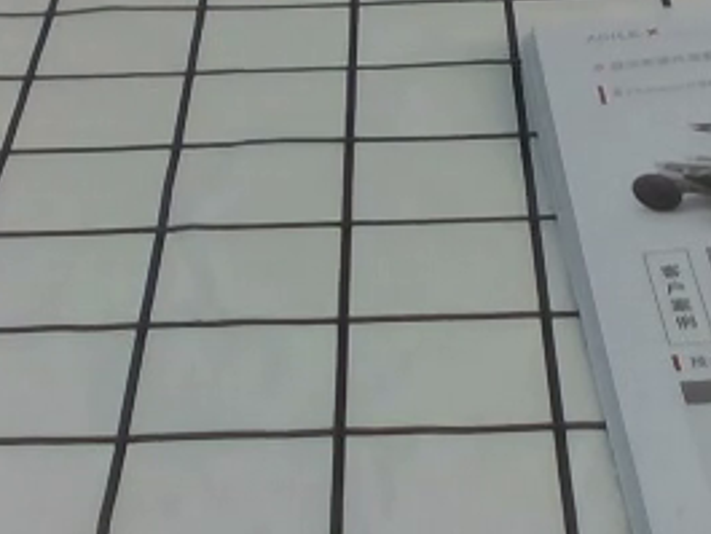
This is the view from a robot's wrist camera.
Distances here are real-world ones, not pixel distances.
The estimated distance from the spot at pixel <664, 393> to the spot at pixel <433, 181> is 121 mm.
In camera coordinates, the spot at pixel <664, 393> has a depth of 401 mm.
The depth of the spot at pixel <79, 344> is 442 mm.
